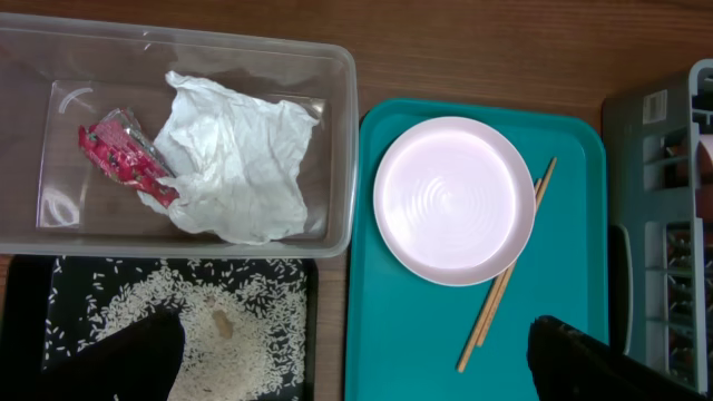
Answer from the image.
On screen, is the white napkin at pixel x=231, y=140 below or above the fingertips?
above
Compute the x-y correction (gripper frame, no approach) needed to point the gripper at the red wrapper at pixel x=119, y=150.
left: 228 millimeters, down: 35 millimeters
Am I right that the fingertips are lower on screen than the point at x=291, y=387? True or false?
false
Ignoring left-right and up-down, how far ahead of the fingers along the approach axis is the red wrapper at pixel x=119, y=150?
258 millimeters
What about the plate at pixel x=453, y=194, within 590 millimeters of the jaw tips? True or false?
true
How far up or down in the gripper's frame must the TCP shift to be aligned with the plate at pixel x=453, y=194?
down: 104 millimeters
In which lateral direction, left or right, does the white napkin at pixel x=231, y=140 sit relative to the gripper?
left
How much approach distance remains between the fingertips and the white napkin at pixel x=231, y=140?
292 millimeters
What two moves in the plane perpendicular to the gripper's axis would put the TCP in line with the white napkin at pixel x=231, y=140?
left: 132 millimeters, down: 36 millimeters
